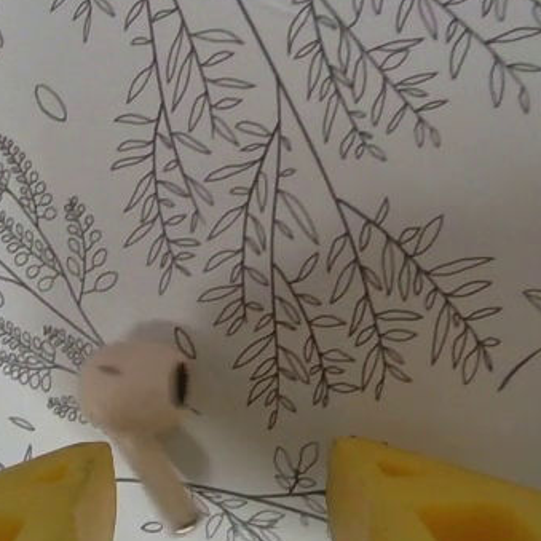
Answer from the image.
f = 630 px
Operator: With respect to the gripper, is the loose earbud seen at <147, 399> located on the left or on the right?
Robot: Left.
